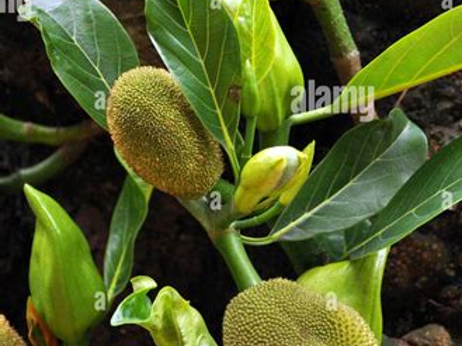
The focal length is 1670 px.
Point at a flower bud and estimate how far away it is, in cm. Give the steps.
Position in the image: (62, 272)
Endpoints: (31, 186), (79, 338)
Apparent size = sqrt((79 - 31)^2 + (338 - 186)^2) = 159 px
True size ≈ 8.1 cm
Distance = focal length * true size / apparent size = 1670 * 8.1 / 159 = 85.1 cm
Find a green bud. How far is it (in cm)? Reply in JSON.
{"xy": [256, 48], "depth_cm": 77.5}
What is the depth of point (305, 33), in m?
0.952
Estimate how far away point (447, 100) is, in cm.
91.8
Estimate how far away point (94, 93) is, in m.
0.805
